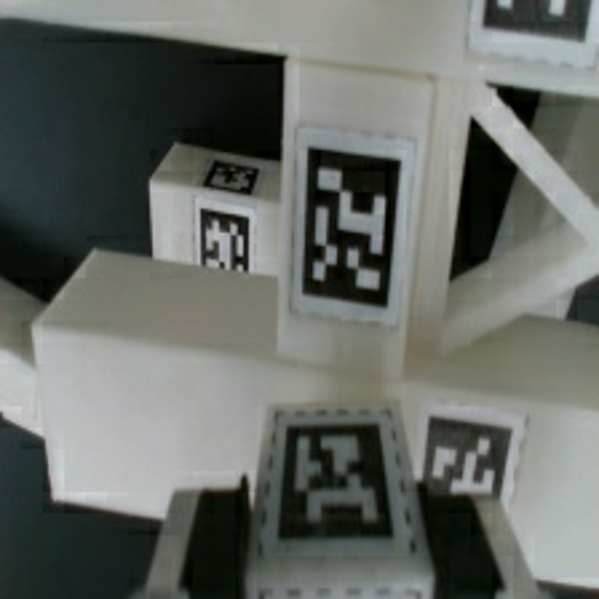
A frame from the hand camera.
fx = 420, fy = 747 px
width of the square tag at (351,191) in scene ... 2.4 centimetres
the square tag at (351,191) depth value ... 8.9 centimetres
